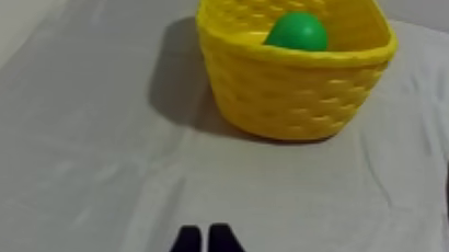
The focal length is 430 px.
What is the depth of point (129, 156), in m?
0.401
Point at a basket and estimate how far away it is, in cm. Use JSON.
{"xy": [290, 93], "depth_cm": 35.9}
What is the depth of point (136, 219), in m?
0.346
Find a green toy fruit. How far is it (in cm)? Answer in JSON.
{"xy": [298, 33], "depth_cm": 47.7}
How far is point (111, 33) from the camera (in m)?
0.578
